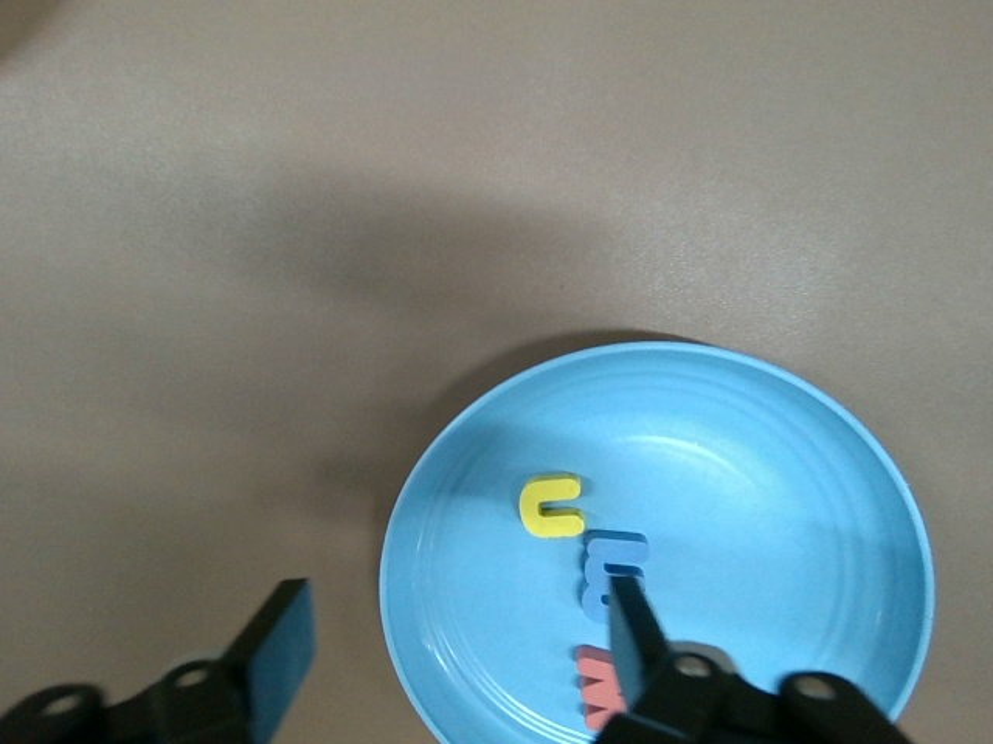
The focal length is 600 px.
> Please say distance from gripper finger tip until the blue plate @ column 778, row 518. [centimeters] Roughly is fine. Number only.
13
